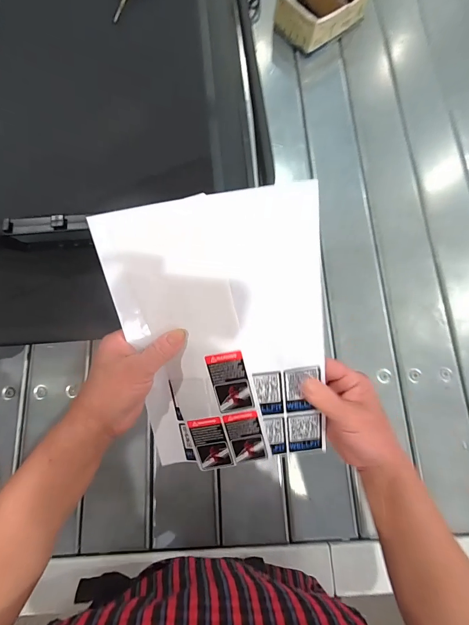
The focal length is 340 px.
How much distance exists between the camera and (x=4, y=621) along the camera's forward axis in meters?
0.230

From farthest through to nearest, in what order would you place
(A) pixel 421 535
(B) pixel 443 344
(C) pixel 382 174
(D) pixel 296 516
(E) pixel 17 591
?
(C) pixel 382 174 > (B) pixel 443 344 > (D) pixel 296 516 > (A) pixel 421 535 > (E) pixel 17 591

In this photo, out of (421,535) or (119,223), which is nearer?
(119,223)

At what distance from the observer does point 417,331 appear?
57.1 cm

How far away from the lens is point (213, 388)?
31.8cm

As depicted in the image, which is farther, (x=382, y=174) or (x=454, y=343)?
(x=382, y=174)

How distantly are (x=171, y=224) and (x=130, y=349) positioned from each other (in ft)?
0.355

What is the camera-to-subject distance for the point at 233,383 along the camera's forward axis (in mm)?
316

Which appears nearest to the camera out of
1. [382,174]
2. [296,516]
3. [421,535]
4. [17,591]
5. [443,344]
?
[17,591]

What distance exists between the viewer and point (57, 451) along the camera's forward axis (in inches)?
9.75

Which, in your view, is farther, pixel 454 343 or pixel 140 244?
pixel 454 343

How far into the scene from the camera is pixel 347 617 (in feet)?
0.750

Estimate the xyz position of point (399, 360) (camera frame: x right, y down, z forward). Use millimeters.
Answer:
(272, 80, 561)

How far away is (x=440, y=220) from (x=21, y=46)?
870 mm

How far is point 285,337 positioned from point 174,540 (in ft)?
1.226

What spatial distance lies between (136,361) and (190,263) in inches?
3.67

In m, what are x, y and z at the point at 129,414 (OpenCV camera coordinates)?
(-0.089, 0.087, 0.278)

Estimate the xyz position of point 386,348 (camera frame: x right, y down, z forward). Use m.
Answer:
(0.253, 0.061, 0.568)

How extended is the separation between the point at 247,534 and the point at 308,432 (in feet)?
0.814

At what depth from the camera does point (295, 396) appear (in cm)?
32.1

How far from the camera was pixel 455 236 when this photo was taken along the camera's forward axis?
2.144 feet

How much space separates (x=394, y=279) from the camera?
23.68 inches

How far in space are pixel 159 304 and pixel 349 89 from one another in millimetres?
724
